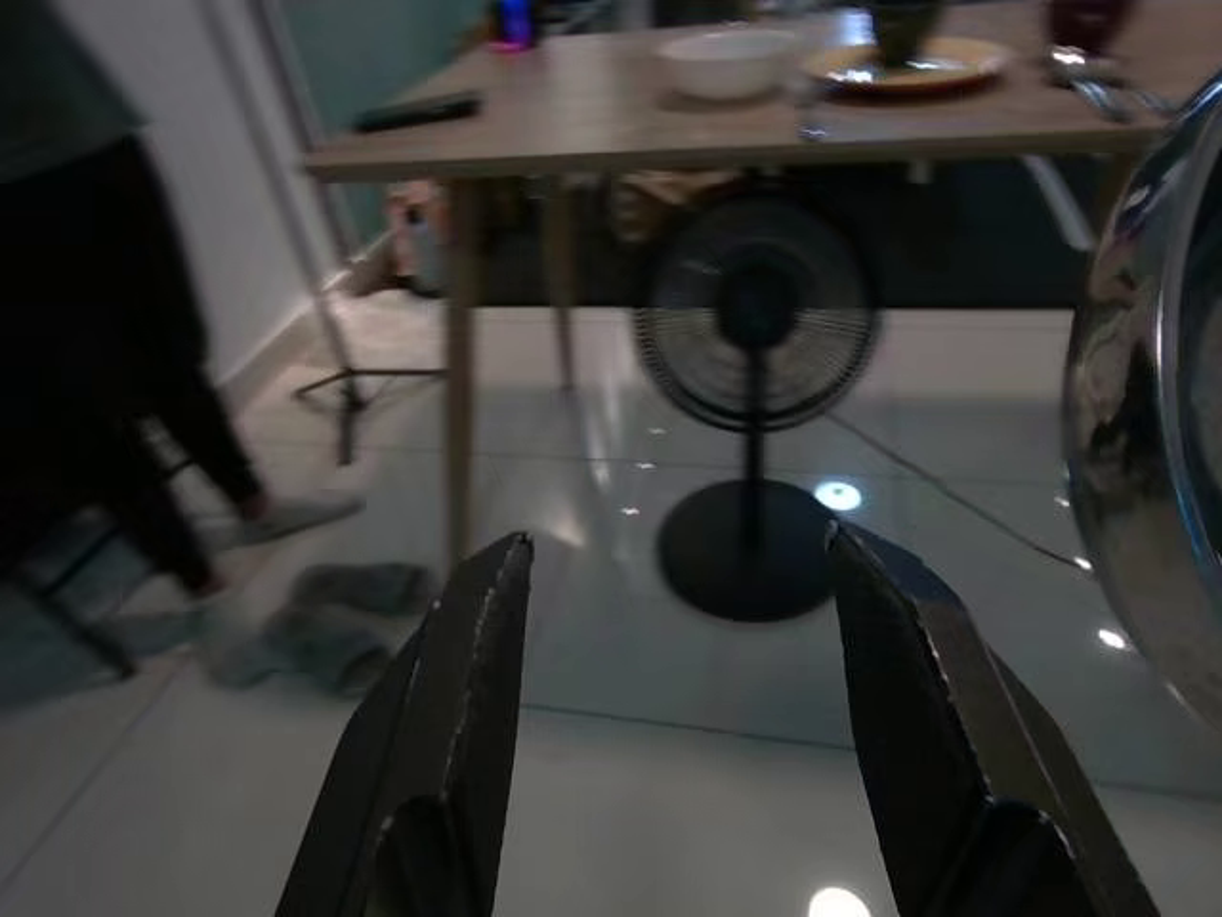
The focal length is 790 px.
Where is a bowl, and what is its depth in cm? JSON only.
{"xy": [745, 62], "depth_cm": 82.5}
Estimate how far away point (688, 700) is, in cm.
99.0
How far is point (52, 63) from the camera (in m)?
0.901
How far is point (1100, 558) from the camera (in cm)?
18.5
